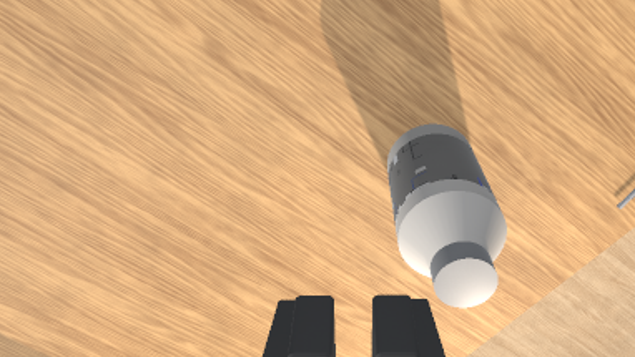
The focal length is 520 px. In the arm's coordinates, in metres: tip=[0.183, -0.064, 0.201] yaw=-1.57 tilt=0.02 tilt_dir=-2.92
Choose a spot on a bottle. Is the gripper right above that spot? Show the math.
Bottle: at (446, 213)
Spot straight below the gripper: (348, 45)
Error right in the picture ≈ 0.047 m
Error up in the picture ≈ -0.059 m
Picture right, in the arm's axes = (cos(yaw), sin(yaw)) = (cos(-1.57), sin(-1.57)) = (0.001, -1.000)
Picture up, in the arm's axes = (-sin(yaw), cos(yaw)) = (1.000, 0.001)
Move = error right × picture right + error up × picture up = 0.047 × (0.001, -1.000) + (-0.059) × (1.000, 0.001) = (-0.059, -0.047) m
Goal = tip + move = (0.183, -0.064) + (-0.059, -0.047) = (0.124, -0.111) m
Length of the move = √((-0.059)² + (-0.047)²) = 0.075 m
Lined up (within 0.02 m)? 0.075 ≥ 0.02, so no
